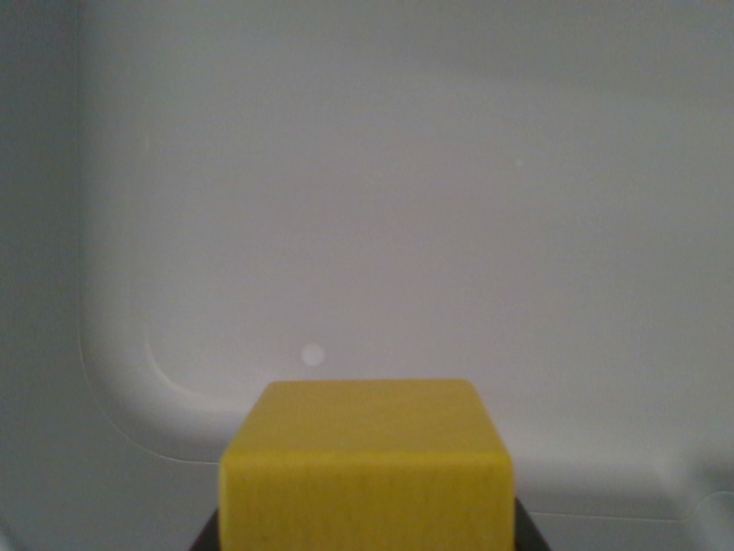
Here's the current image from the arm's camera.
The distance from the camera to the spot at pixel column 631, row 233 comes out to forty-four centimetres.
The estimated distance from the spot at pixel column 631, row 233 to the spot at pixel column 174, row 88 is thirty centimetres.
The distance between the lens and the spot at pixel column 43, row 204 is forty-four centimetres.
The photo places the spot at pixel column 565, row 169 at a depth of forty-four centimetres.
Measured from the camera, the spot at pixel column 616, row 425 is forty-six centimetres away.
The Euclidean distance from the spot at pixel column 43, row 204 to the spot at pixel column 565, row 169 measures thirty-three centimetres.
